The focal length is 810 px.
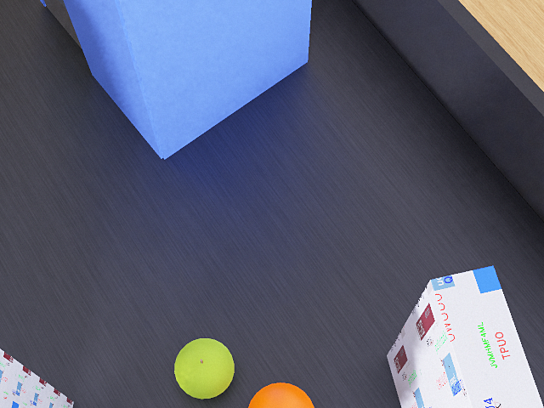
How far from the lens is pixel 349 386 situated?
2.920 ft

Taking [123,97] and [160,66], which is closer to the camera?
[160,66]

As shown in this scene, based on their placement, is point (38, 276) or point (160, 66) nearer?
point (160, 66)

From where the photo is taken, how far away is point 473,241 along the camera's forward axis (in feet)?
3.136

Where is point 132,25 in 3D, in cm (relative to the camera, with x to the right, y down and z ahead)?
(-13.0, -16.6, 74.9)

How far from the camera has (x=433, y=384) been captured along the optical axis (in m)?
0.710

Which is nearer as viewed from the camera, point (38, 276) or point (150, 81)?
point (150, 81)

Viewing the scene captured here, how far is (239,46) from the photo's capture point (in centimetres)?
90.8

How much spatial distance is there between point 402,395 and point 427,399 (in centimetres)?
11.4

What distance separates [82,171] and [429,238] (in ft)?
1.412

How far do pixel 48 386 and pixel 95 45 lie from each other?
0.377m

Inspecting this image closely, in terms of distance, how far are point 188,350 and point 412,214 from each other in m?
0.317

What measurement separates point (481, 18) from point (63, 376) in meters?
1.377

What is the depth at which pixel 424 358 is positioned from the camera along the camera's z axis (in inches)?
28.50

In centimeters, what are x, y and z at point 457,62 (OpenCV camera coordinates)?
(22.0, -16.7, 95.4)

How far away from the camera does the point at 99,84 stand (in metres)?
1.043

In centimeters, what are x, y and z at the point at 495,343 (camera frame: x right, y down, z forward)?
(17.3, 10.8, 62.5)

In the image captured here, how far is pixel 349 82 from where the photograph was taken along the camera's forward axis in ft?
3.420

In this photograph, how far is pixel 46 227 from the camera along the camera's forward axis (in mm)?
966

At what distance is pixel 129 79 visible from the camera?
2.844ft

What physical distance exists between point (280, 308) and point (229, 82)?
0.273 metres
